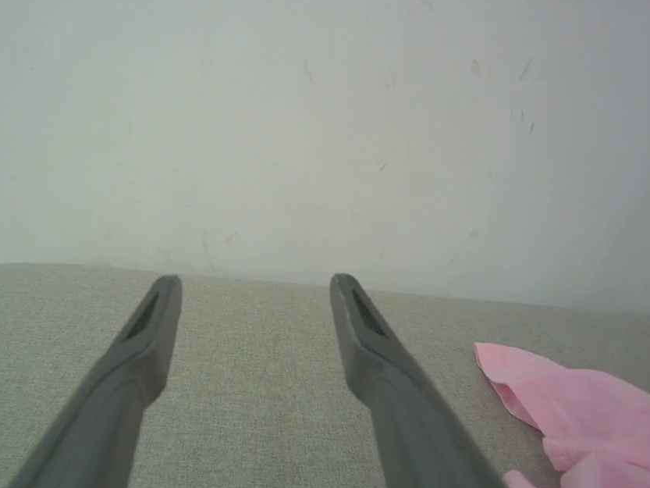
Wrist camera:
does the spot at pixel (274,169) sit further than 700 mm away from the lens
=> No.
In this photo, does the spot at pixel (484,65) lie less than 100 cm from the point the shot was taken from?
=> Yes.
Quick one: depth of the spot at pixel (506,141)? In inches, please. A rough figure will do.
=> That's 21 in.
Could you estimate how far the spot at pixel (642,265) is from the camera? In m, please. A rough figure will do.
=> 0.65 m.
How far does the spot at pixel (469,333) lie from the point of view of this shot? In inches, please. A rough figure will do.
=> Depth: 16 in.
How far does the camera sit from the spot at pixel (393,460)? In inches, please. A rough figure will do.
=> That's 3 in.
